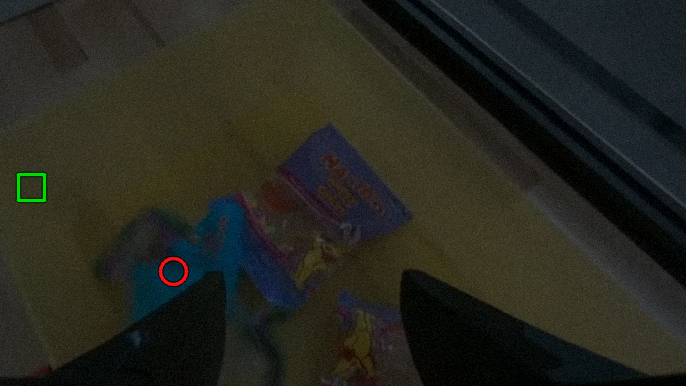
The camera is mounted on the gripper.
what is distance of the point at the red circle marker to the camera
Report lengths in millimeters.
approx. 194 millimetres
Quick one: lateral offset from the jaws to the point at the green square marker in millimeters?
left: 134 millimetres
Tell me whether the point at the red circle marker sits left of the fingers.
yes
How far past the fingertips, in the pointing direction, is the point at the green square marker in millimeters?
approx. 97 millimetres
